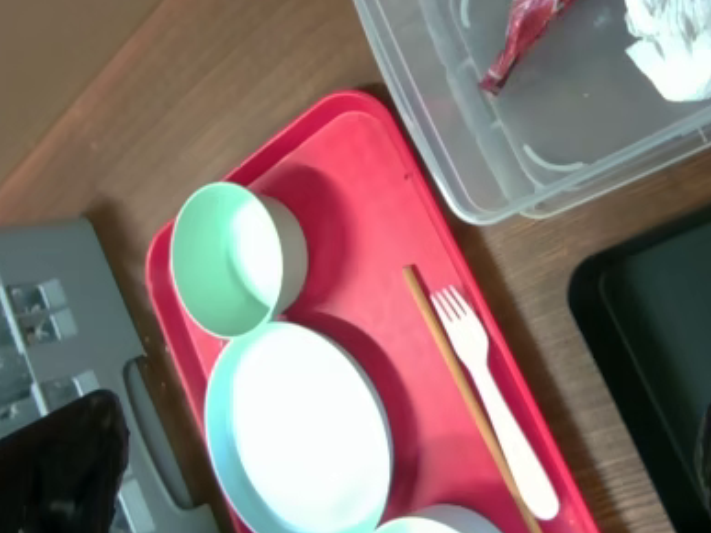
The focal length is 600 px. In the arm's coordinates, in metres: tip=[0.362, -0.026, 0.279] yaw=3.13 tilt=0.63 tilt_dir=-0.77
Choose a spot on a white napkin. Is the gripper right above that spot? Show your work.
White napkin: at (697, 19)
Where the gripper would land: (644, 260)
Offset right in the image ≈ 0.030 m
Offset up in the image ≈ 0.126 m
Image right, in the arm's axes = (cos(yaw), sin(yaw)) = (cos(3.13), sin(3.13)) = (-1.000, 0.012)
Image up, in the arm's axes = (-sin(yaw), cos(yaw)) = (-0.012, -1.000)
Move = offset right · image right + offset up · image up = 0.030 · (-1.000, 0.012) + 0.126 · (-0.012, -1.000) = (-0.032, -0.126) m
Target = tip + move = (0.362, -0.026) + (-0.032, -0.126) = (0.330, -0.152) m
Length of the move = √((-0.032)² + (-0.126)²) = 0.130 m
Lined up (within 0.02 m)? 0.130 ≥ 0.02, so no
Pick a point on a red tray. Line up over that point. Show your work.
Red tray: at (333, 166)
Where the gripper would land: (644, 260)
Offset right in the image ≈ -0.225 m
Offset up in the image ≈ 0.059 m
Image right, in the arm's axes = (cos(yaw), sin(yaw)) = (cos(3.13), sin(3.13)) = (-1.000, 0.012)
Image up, in the arm's axes = (-sin(yaw), cos(yaw)) = (-0.012, -1.000)
Move = offset right · image right + offset up · image up = -0.225 · (-1.000, 0.012) + 0.059 · (-0.012, -1.000) = (0.224, -0.062) m
Target = tip + move = (0.362, -0.026) + (0.224, -0.062) = (0.586, -0.088) m
Length of the move = √(0.224² + (-0.062)²) = 0.232 m
Lined up before moving (within 0.02 m)? 0.232 ≥ 0.02, so no
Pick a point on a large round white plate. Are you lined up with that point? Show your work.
Large round white plate: at (296, 423)
Where the gripper would land: (644, 260)
Offset right in the image ≈ -0.261 m
Offset up in the image ≈ -0.146 m
Image right, in the arm's axes = (cos(yaw), sin(yaw)) = (cos(3.13), sin(3.13)) = (-1.000, 0.012)
Image up, in the arm's axes = (-sin(yaw), cos(yaw)) = (-0.012, -1.000)
Move = offset right · image right + offset up · image up = -0.261 · (-1.000, 0.012) + (-0.146) · (-0.012, -1.000) = (0.263, 0.143) m
Target = tip + move = (0.362, -0.026) + (0.263, 0.143) = (0.625, 0.117) m
Length of the move = √(0.263² + 0.143²) = 0.299 m
Lined up (within 0.02 m)? 0.299 ≥ 0.02, so no
